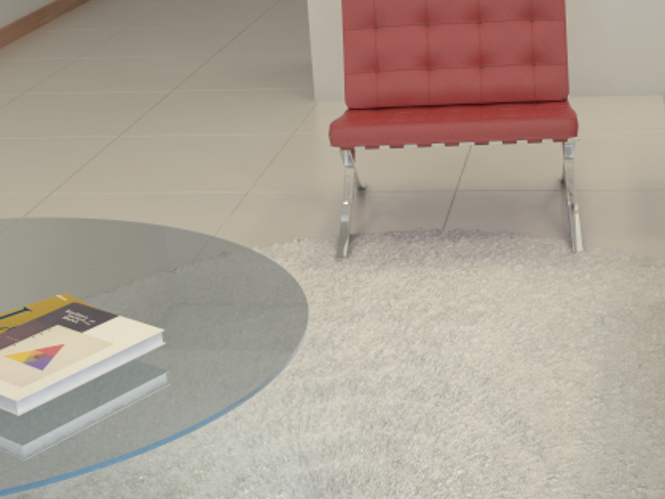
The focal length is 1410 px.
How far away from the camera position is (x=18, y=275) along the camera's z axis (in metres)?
3.00

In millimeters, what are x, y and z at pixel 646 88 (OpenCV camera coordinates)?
(1242, -635, 5526)

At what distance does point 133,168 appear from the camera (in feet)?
16.7

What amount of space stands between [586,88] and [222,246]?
2857mm

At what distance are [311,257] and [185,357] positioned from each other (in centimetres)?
157

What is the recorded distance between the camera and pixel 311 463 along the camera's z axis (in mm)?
2980

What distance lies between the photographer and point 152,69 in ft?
21.6

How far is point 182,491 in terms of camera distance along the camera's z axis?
9.50 ft

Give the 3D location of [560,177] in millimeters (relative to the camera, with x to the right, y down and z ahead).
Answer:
(738, -233, 4556)

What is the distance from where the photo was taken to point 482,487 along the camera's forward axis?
2.84 metres

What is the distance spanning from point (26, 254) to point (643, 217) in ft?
6.40

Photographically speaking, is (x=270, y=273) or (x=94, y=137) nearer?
(x=270, y=273)

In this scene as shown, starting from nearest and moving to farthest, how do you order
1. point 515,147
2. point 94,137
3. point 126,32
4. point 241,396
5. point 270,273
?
point 241,396, point 270,273, point 515,147, point 94,137, point 126,32

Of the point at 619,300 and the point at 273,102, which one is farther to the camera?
the point at 273,102

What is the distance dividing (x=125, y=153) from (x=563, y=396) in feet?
8.37

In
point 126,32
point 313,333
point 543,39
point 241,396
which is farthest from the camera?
point 126,32

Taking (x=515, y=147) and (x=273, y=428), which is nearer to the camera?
(x=273, y=428)

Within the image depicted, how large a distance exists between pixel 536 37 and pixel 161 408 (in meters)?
2.30

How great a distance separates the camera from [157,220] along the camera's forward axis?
14.8 feet

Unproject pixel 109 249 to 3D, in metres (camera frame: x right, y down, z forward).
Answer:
(-0.49, 0.00, 3.11)

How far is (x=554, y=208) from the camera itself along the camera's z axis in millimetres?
4367

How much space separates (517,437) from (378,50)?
1.68 metres

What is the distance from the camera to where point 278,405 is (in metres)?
3.24
